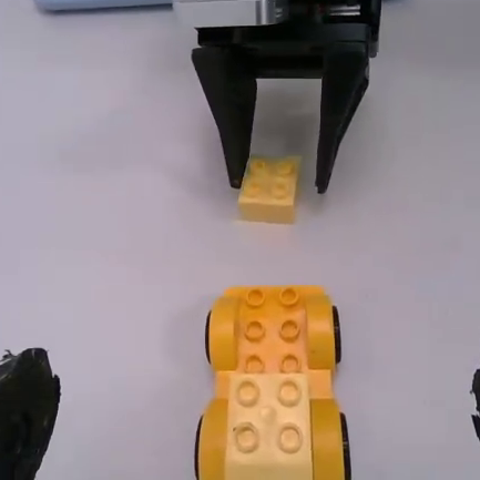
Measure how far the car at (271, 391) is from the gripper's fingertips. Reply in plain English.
8.3cm.
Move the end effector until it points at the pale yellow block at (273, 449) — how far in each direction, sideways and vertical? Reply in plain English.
I'd say 0.4cm right and 7.3cm down.
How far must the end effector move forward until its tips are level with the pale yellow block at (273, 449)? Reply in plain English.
It's 3.4cm.
